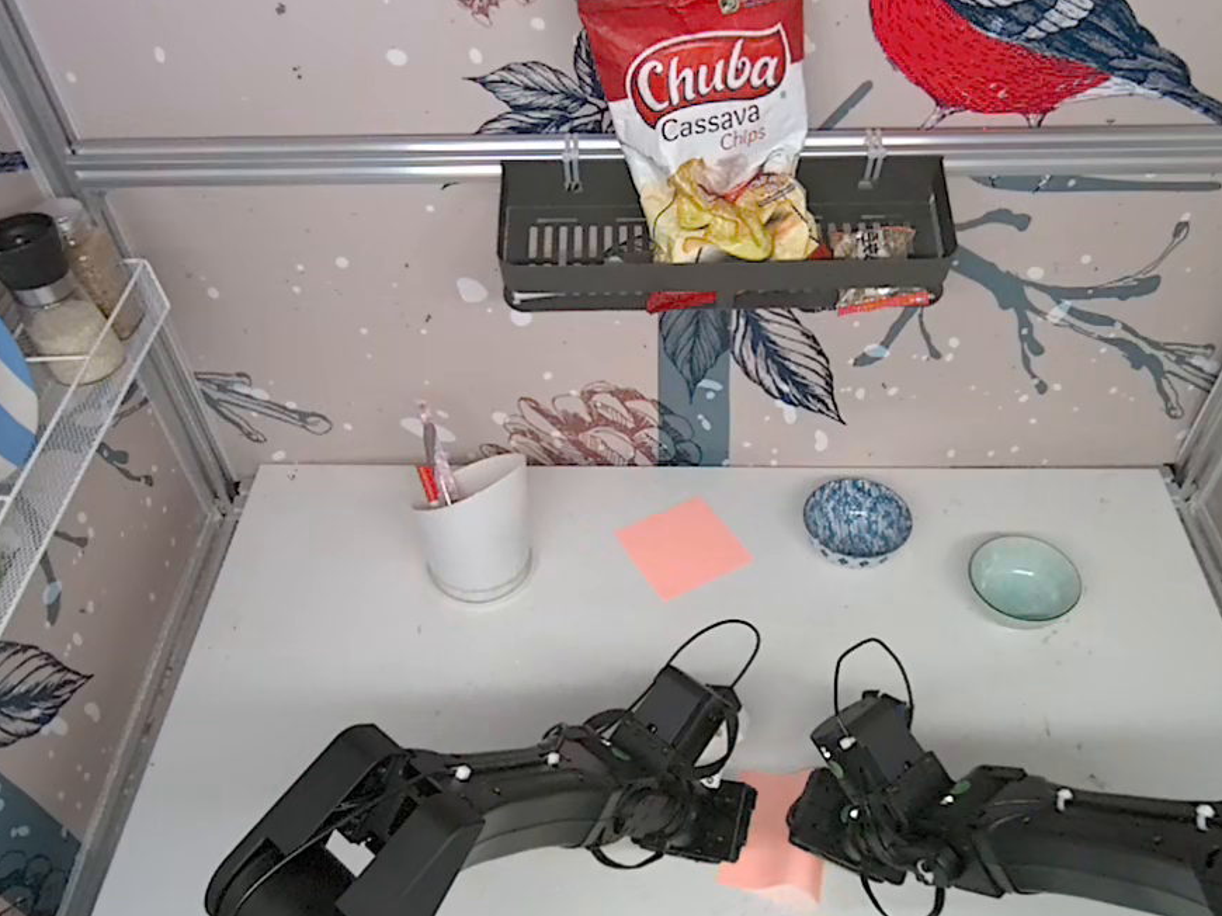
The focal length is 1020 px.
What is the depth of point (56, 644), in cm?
97.7
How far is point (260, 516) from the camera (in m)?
1.238
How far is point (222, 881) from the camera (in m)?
0.513
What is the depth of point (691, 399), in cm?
122.3
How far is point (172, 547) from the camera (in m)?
1.197
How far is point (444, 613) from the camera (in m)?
1.110
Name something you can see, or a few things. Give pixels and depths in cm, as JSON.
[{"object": "black lid spice jar", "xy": [75, 340], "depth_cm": 84.9}]
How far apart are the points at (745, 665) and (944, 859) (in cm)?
24.5
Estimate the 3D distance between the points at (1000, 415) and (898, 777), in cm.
66.0
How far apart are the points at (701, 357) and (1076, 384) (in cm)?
45.1
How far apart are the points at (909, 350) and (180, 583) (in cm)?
89.8
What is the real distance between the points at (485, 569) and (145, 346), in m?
0.389
